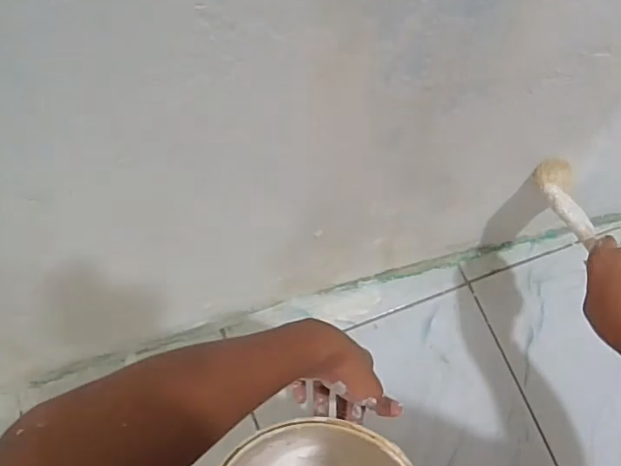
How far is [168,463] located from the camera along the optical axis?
247mm

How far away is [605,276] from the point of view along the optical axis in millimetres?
395

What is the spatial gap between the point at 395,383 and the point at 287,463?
151 mm

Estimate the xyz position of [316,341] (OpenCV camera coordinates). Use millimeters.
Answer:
(4, 76, 377)

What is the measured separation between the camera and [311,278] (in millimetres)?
605

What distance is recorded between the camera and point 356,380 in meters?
0.410

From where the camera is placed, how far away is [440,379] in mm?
583

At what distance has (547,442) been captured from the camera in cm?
53.9

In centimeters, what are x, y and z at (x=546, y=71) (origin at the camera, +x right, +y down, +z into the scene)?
(17.0, -12.8, 36.7)

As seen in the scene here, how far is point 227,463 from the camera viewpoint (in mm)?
376

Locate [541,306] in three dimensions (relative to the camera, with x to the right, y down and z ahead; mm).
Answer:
(286, 89, 621)

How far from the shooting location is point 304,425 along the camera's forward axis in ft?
1.292

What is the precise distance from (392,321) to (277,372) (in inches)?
11.85

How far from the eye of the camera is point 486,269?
0.645 meters
